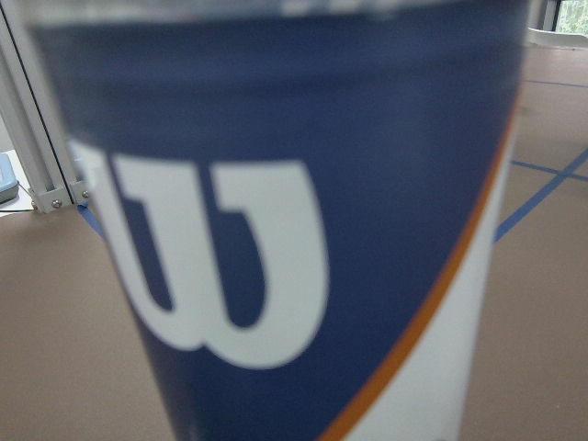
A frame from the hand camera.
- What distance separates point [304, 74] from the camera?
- 94 mm
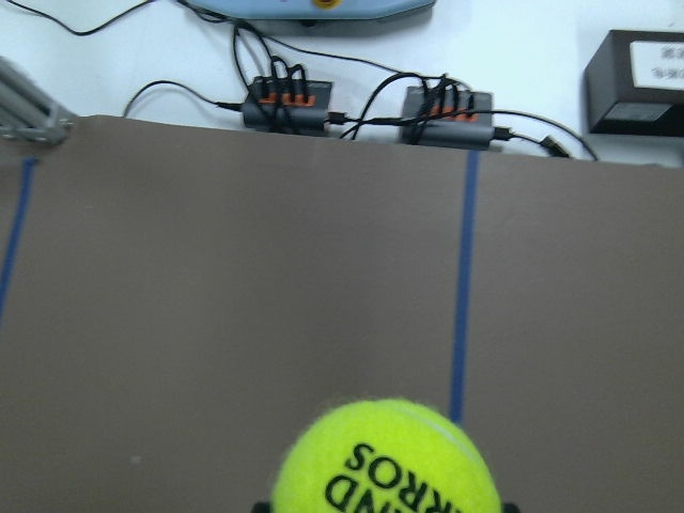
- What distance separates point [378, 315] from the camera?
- 404 mm
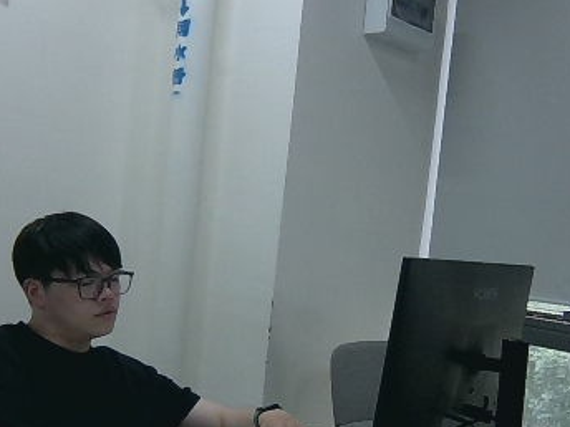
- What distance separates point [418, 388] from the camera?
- 1059 mm
